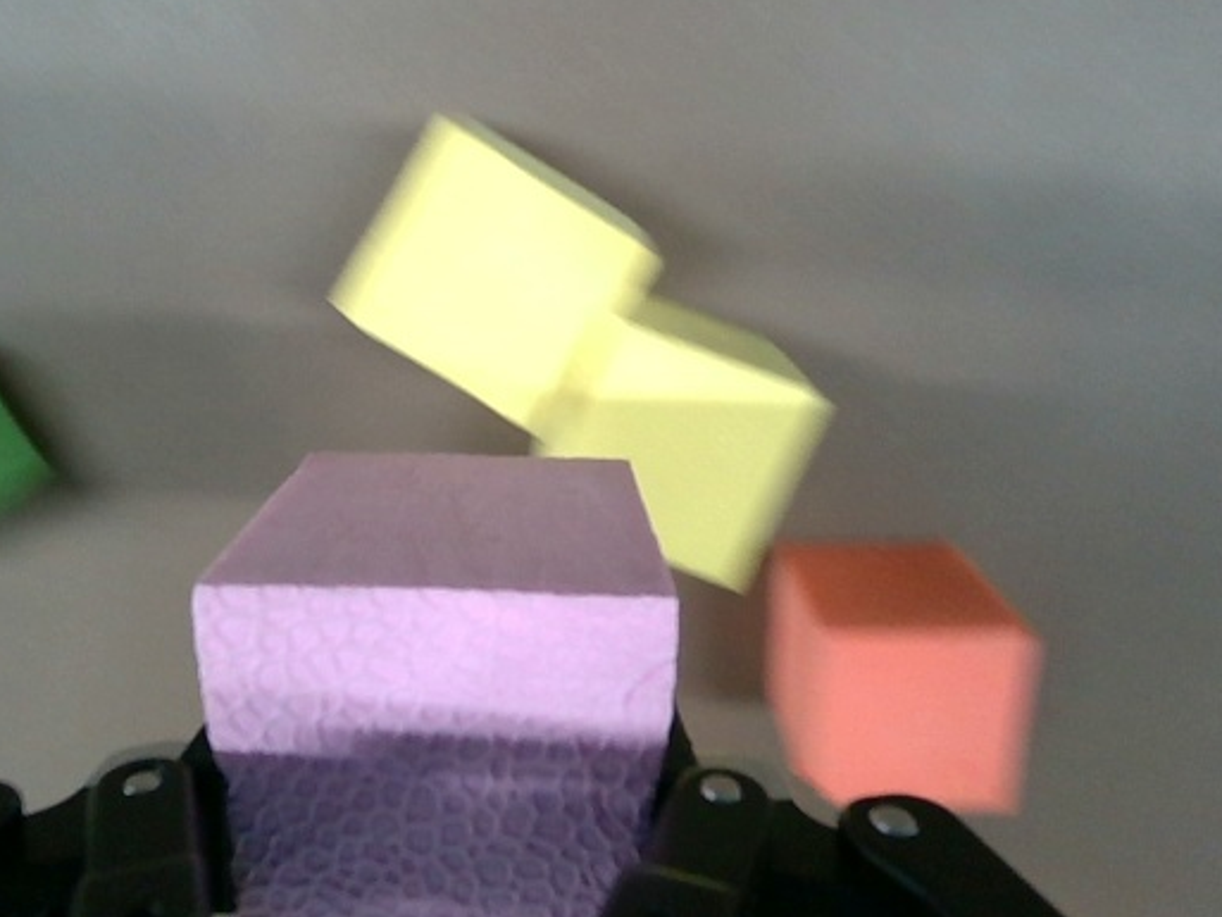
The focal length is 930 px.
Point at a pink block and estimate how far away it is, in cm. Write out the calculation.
Position in the image: (437, 637)
Opposite edges: (203, 695), (672, 695)
Apparent size = 672 - 203 = 469 px
Real size: about 6.1 cm
Depth = focal length * real size / apparent size = 930 * 6.1 / 469 = 12.1 cm
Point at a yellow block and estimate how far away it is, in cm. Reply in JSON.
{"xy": [484, 272], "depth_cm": 24.2}
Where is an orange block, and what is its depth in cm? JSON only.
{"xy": [901, 665], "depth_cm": 26.6}
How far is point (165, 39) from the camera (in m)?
0.286
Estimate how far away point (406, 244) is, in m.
0.241
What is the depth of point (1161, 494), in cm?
30.8
